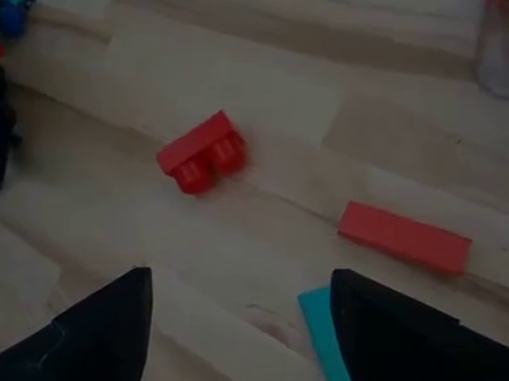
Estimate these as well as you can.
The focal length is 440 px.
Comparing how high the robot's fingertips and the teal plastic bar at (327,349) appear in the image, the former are higher.
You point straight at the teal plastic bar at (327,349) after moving 7 centimeters right and 13 centimeters down.
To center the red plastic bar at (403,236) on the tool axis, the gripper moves 12 centimeters right and 6 centimeters down.
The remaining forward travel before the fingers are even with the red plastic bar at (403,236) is 16 centimeters.
